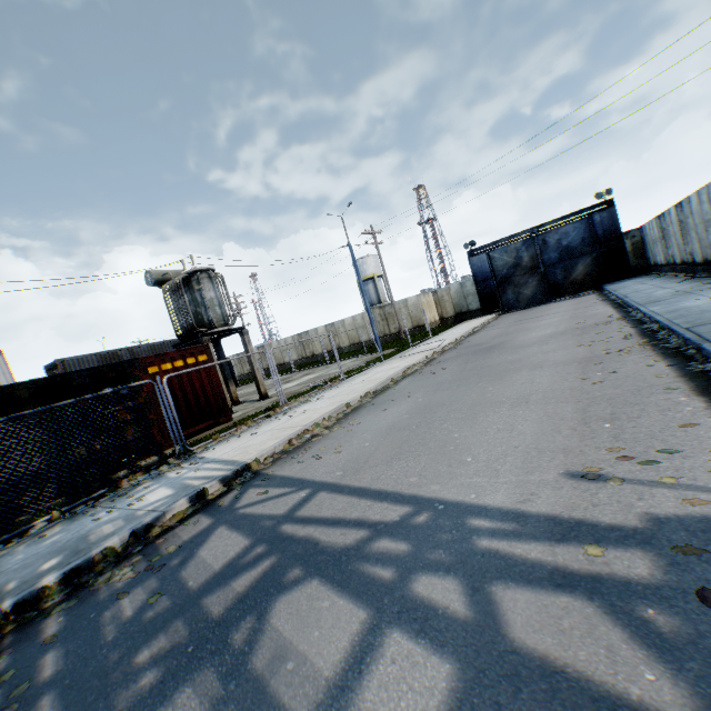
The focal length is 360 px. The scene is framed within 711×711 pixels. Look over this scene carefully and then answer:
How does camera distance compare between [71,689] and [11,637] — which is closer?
[71,689]

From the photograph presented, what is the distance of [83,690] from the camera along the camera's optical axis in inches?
108

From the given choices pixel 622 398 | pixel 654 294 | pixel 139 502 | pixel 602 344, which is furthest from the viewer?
pixel 654 294

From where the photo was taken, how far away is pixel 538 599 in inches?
94.0

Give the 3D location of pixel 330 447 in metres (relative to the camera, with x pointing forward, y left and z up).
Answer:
(7.14, 0.50, -1.84)

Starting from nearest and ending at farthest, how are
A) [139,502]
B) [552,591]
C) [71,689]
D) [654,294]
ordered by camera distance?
[552,591] → [71,689] → [139,502] → [654,294]

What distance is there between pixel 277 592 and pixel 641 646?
267 centimetres

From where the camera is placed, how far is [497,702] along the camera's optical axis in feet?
6.09

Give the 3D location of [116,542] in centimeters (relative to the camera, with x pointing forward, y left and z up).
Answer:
(505, 340, -266)

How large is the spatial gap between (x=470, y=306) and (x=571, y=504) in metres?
31.9

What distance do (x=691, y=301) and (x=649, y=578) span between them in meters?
11.4

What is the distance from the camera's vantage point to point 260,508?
518cm

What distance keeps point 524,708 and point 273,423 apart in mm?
9099

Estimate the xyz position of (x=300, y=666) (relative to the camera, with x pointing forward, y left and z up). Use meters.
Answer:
(2.41, 0.37, -2.11)

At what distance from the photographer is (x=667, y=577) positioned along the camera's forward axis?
2.28m

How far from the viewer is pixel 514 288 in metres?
31.1

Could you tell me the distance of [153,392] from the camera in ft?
36.6

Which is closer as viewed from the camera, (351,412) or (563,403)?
(563,403)

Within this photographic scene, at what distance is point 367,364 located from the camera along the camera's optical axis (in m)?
19.0

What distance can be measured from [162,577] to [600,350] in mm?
9578

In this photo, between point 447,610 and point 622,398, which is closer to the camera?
point 447,610

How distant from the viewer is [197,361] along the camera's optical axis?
12617 mm

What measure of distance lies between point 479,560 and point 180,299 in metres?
15.8
